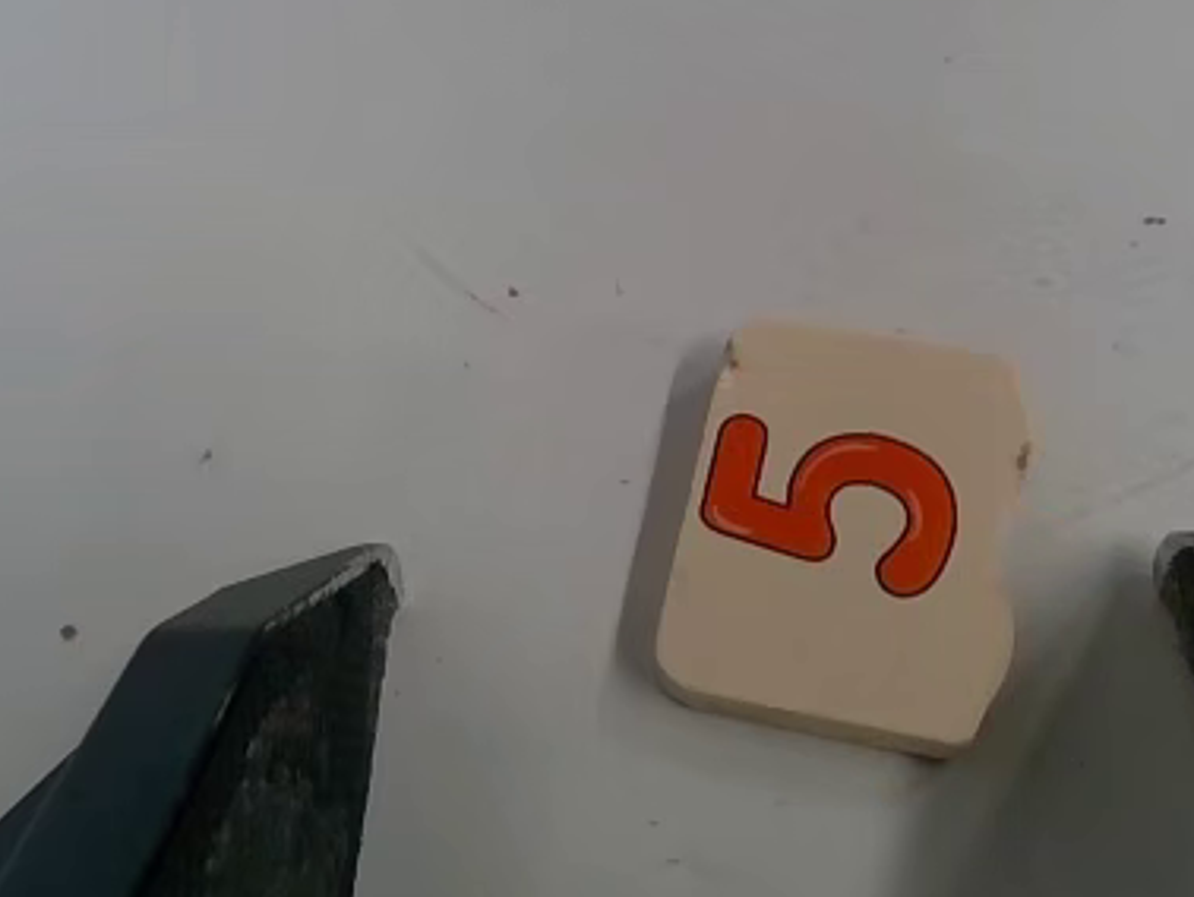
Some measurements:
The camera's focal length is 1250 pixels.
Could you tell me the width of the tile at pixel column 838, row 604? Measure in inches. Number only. 1.0
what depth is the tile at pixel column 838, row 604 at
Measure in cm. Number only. 9.9
